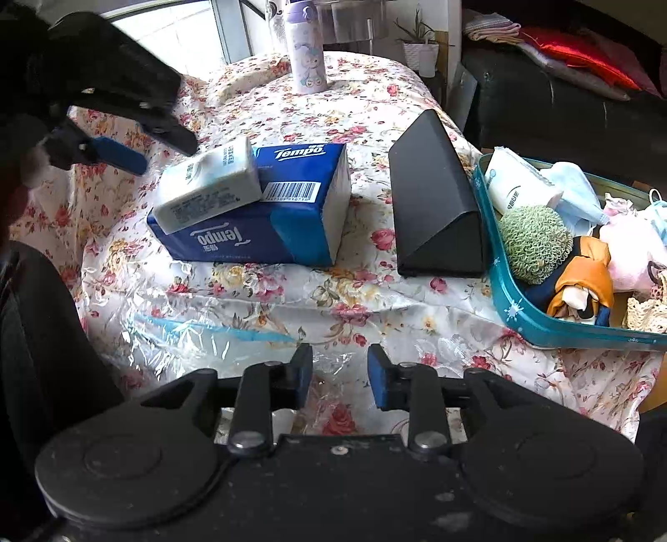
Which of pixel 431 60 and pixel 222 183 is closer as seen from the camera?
pixel 222 183

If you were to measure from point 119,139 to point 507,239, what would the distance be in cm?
49.6

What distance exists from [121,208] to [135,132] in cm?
14.0

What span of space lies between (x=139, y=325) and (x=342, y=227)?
0.605ft

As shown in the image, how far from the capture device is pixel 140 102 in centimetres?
11.4

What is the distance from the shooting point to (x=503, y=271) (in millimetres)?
182

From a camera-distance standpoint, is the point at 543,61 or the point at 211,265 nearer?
the point at 211,265

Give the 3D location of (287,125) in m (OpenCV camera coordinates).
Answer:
(-0.077, -0.213, 0.403)

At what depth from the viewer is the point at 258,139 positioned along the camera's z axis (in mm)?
384

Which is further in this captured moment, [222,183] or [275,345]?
[275,345]

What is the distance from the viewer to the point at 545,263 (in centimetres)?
18.0

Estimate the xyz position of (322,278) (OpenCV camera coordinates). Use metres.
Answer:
(-0.013, 0.002, 0.210)

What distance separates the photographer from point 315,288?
0.691 feet

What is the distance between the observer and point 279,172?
21.2cm

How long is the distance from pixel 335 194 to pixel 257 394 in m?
0.167

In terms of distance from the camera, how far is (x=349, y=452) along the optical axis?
5.4cm

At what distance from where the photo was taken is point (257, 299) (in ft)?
0.716

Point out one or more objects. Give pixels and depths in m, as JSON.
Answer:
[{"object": "teal bin", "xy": [517, 317], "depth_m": 0.170}, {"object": "black wedge-shaped case", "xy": [434, 200], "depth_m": 0.199}, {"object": "lilac bottle", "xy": [307, 54], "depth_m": 0.437}, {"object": "blue Tempo tissue box", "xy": [267, 225], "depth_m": 0.200}, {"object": "small white tissue pack", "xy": [209, 188], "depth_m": 0.170}]
